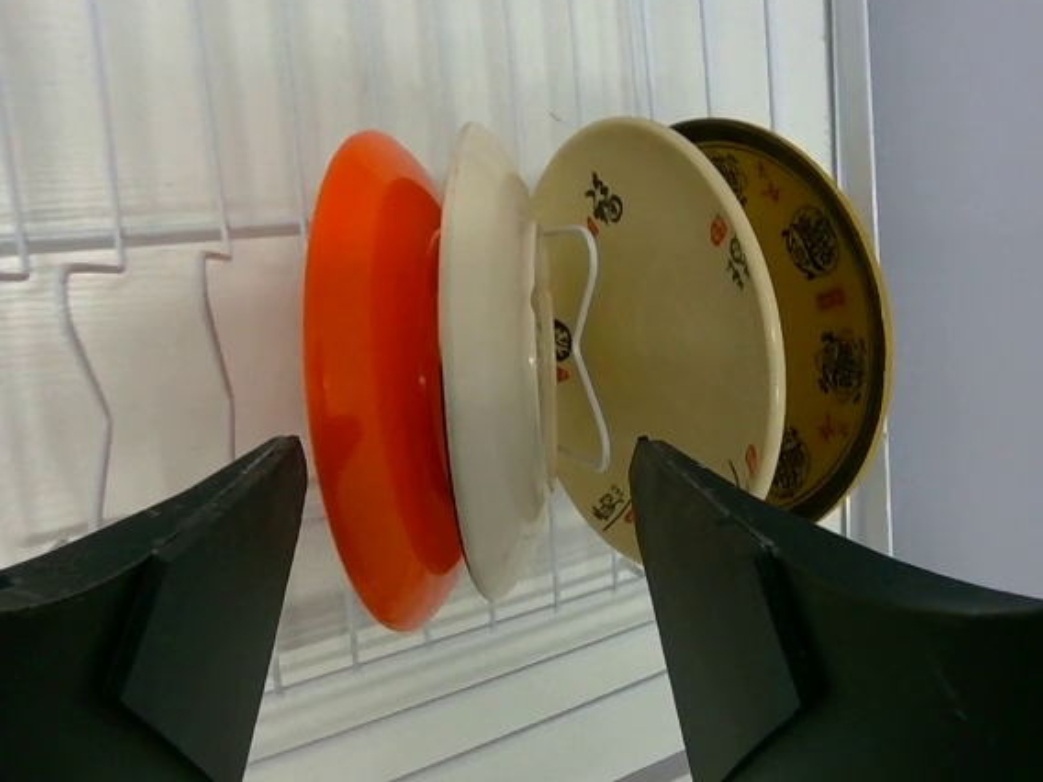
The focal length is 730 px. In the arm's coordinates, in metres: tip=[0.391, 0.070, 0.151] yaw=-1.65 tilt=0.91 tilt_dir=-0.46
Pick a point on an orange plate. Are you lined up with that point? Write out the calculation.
Orange plate: pixel (370, 377)
Spot straight below the gripper: (413, 435)
Gap right in the picture ≈ -0.010 m
Gap up in the picture ≈ 0.014 m
Picture right, in the arm's axes = (cos(yaw), sin(yaw)) = (cos(-1.65), sin(-1.65)) = (-0.079, -0.997)
Picture up, in the arm's axes = (-sin(yaw), cos(yaw)) = (0.997, -0.079)
Move = gap right × picture right + gap up × picture up = -0.010 × (-0.079, -0.997) + 0.014 × (0.997, -0.079) = (0.015, 0.009) m
New position = tip + move = (0.391, 0.070) + (0.015, 0.009) = (0.406, 0.079) m
Length of the move = √(0.015² + 0.009²) = 0.017 m
Lined up (within 0.02 m)? 0.017 < 0.02, so yes
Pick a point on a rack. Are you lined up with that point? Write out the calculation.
Rack: pixel (68, 246)
Spot straight below the gripper: (413, 435)
Gap right in the picture ≈ -0.082 m
Gap up in the picture ≈ 0.055 m
Picture right, in the arm's axes = (cos(yaw), sin(yaw)) = (cos(-1.65), sin(-1.65)) = (-0.079, -0.997)
Picture up, in the arm's axes = (-sin(yaw), cos(yaw)) = (0.997, -0.079)
Move = gap right × picture right + gap up × picture up = -0.082 × (-0.079, -0.997) + 0.055 × (0.997, -0.079) = (0.061, 0.077) m
New position = tip + move = (0.391, 0.070) + (0.061, 0.077) = (0.452, 0.147) m
Length of the move = √(0.061² + 0.077²) = 0.098 m
Lined up (within 0.02 m)? 0.098 ≥ 0.02, so no
